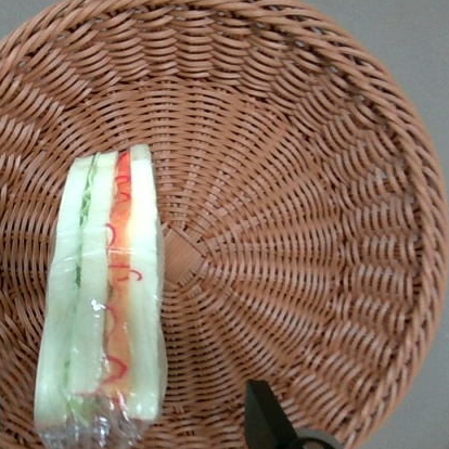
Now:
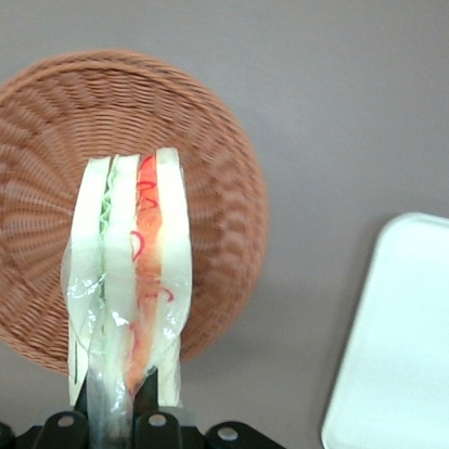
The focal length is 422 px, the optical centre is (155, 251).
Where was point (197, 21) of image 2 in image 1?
[378, 6]
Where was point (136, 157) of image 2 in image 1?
moved
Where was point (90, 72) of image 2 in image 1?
[230, 23]
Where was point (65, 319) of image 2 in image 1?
hidden
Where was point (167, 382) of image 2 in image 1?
moved
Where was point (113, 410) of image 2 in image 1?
moved
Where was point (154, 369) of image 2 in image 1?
moved
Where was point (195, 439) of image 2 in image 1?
on the gripper
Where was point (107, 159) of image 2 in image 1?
moved
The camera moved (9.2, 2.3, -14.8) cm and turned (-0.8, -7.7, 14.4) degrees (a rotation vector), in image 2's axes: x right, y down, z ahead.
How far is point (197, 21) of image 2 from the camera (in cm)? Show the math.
Same point in image 1: (378, 6)
Lens distortion: small
Corrected for the turn = (378, 6) rotated by (0.8, 7.7, -14.4) degrees = (381, -80)
Parallax in x = 381 - 197 = 184 px
Pixels from centre = 381 - 155 = 226 px
Depth = (focal length · move right - pixels from centre · move ahead) / parallax = (422 · 9.2 - 226 · (-14.8)) / 184 = (3882.4 - (-3344.8)) / 184 = 7227.2 / 184 = 39.3 cm
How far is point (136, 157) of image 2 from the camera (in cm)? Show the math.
Same point in image 1: it moved, so can't triangulate
Depth by eye ≈ 20.3 cm
